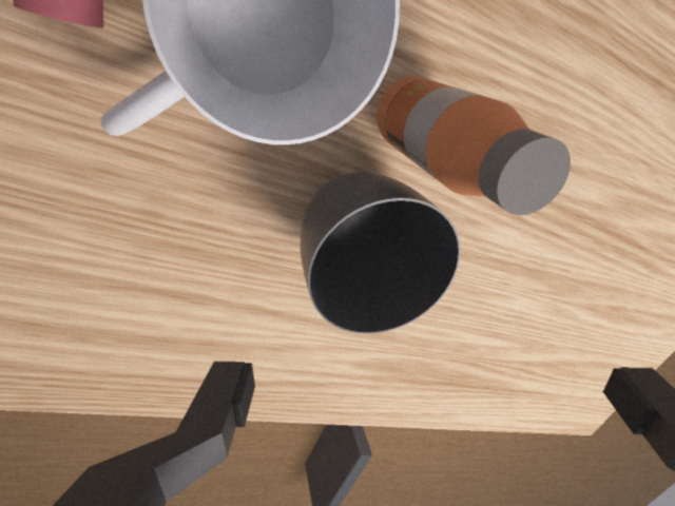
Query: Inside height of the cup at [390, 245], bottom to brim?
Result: 71 millimetres
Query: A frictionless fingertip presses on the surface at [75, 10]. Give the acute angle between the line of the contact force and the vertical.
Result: 36 degrees
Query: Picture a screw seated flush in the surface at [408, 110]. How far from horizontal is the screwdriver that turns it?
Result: 0 degrees
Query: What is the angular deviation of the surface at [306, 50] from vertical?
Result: 90 degrees
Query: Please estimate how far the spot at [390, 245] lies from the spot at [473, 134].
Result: 125 millimetres
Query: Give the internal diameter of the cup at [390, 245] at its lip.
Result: 83 millimetres
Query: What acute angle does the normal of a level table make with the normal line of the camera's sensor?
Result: 34 degrees
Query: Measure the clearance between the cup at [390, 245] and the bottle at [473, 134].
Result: 11 millimetres
